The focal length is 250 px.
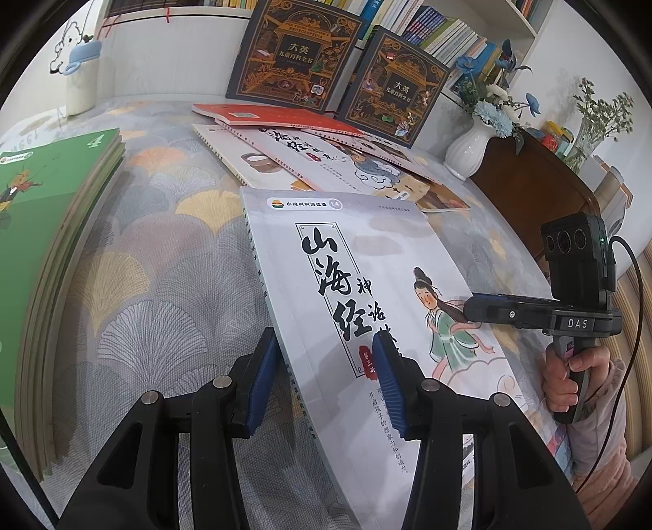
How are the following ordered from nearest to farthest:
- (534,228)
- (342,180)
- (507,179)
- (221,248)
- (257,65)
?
1. (221,248)
2. (342,180)
3. (257,65)
4. (534,228)
5. (507,179)

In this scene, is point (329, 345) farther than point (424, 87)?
No

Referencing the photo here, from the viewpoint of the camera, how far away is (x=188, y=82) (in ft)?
1.050

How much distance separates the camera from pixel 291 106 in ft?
1.358

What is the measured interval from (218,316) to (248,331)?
17mm

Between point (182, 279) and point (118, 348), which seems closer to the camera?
point (118, 348)

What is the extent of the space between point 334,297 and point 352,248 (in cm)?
4.2

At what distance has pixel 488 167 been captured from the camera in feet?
1.862

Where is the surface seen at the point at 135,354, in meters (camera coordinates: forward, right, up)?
(0.086, -0.087, -0.038)

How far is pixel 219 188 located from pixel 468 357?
0.732 ft

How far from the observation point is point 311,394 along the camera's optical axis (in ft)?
0.328

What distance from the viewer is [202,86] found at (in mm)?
338

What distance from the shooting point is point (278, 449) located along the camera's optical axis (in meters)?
0.087

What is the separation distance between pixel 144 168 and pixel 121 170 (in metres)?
0.023

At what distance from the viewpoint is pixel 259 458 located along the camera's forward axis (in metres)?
0.082

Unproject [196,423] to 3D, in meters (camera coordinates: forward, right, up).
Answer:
(0.056, -0.037, -0.044)

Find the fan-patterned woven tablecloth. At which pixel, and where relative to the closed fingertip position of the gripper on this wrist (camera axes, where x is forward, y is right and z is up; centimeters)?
(163, 285), offset (-1.8, -8.4, 2.7)

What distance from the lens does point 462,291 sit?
184mm
